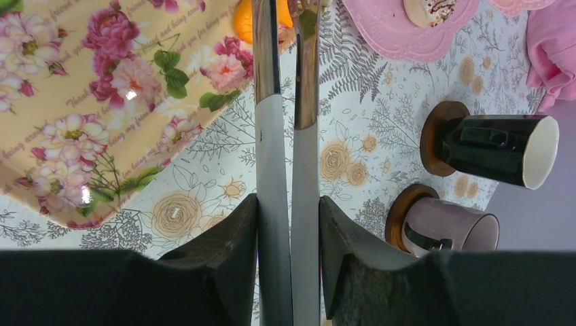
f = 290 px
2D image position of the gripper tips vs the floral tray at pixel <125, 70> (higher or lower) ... lower
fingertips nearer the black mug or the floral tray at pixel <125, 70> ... floral tray
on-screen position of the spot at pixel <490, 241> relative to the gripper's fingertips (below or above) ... below
